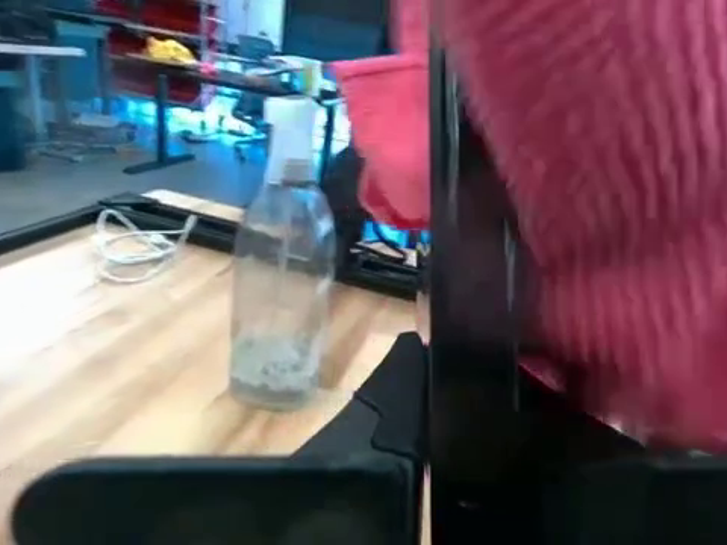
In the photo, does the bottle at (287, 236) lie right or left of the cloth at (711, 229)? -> Left
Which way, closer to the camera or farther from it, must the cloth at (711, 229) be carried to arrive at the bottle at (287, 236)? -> Farther
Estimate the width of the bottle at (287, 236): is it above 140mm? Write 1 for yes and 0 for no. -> 0
